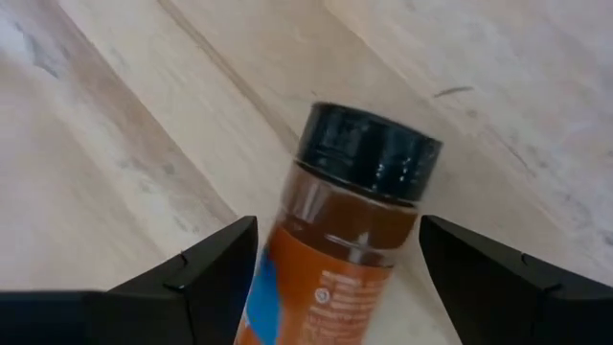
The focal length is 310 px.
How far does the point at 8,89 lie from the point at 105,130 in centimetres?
7.7

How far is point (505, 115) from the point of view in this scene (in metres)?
0.107

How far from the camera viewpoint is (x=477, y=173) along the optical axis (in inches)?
4.36

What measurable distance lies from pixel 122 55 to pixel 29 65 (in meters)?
0.067

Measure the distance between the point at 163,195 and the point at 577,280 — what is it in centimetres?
15.5

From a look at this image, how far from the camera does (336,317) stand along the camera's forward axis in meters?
0.086

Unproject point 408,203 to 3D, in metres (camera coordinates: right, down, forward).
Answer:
(0.028, 0.008, 0.087)

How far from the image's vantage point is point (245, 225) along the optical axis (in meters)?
0.094

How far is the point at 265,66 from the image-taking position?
13.2 centimetres

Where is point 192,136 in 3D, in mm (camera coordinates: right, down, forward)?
(-54, -17, 145)

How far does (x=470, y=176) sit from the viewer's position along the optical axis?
111mm

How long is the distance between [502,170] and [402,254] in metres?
0.047

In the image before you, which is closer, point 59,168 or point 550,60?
point 550,60

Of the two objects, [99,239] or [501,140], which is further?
[99,239]

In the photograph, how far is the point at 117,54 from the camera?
0.508ft

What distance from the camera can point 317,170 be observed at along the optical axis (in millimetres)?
87

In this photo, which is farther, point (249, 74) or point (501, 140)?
point (249, 74)

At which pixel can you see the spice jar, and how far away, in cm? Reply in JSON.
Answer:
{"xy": [350, 230], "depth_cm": 8.3}
